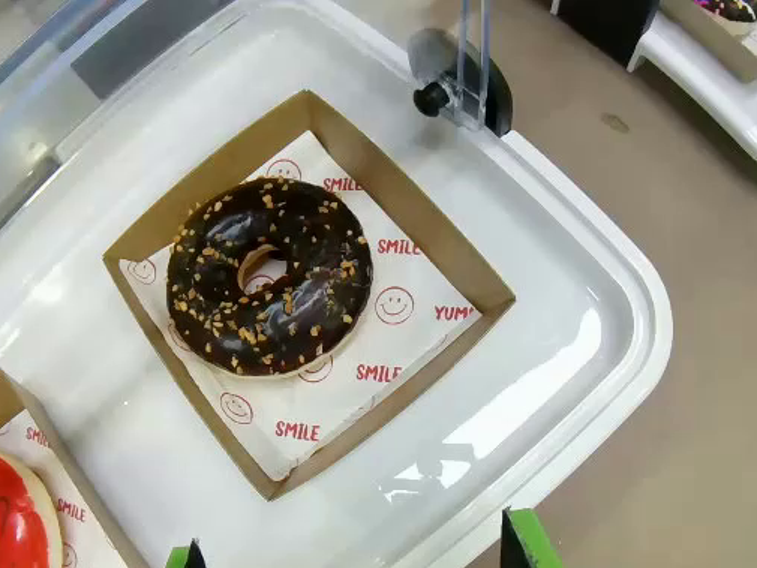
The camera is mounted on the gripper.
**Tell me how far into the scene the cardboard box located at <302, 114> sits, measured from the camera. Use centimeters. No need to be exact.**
Around 24 centimeters

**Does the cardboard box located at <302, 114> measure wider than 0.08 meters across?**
Yes

